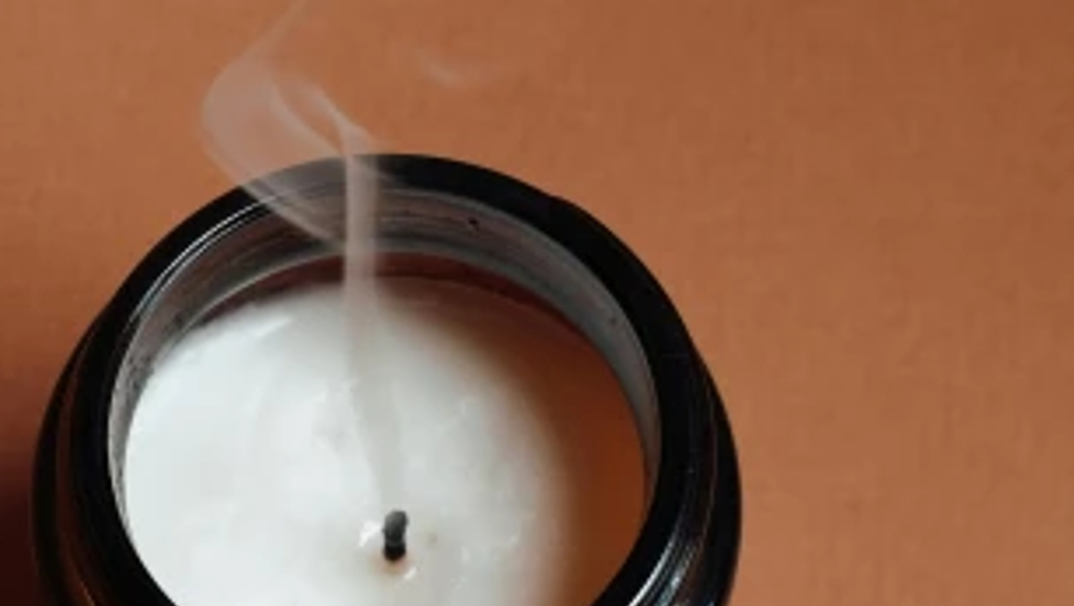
Could you tell me how far apart the white wax located at (313, 481) and the glass jar rim located at (491, 253) really are?
Answer: Around 0.033 meters.
How far from the camera would you say the glass jar rim located at (491, 253) is?
Answer: Looks like 0.576 meters.
